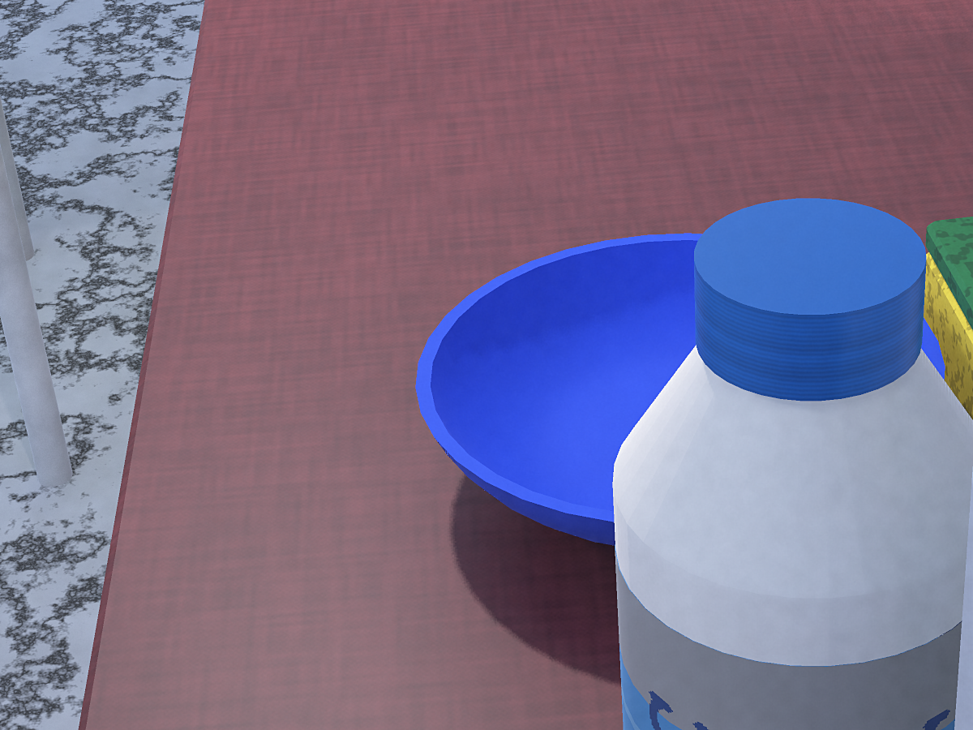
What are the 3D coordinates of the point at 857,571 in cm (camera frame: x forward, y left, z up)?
(27.1, -4.8, -2.7)

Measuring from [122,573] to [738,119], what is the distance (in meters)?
0.228

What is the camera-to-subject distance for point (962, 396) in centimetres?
43.0

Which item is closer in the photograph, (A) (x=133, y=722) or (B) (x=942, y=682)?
(B) (x=942, y=682)

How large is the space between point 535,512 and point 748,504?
0.395ft

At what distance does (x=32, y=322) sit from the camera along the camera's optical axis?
63.61 inches

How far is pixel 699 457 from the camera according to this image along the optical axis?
0.910 ft

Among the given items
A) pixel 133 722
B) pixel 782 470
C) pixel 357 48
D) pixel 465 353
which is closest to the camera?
pixel 782 470

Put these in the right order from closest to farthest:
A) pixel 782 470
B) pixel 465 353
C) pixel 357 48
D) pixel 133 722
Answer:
pixel 782 470
pixel 133 722
pixel 465 353
pixel 357 48

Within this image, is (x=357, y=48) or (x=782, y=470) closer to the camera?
(x=782, y=470)

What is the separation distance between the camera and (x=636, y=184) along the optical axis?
0.536m

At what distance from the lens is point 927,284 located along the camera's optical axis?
0.447 meters

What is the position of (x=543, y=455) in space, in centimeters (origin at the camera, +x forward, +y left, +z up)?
(43.3, -1.2, -1.9)

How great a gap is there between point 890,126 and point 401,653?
9.22 inches

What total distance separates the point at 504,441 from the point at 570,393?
2.5 cm

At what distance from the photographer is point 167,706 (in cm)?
38.3

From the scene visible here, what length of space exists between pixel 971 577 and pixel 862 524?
20 millimetres

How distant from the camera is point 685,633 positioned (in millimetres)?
284

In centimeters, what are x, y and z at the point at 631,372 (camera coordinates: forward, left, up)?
(45.6, -3.1, -0.2)

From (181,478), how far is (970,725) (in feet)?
0.713

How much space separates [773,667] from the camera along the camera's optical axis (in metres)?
0.279

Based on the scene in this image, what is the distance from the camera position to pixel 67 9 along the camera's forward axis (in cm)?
251.3
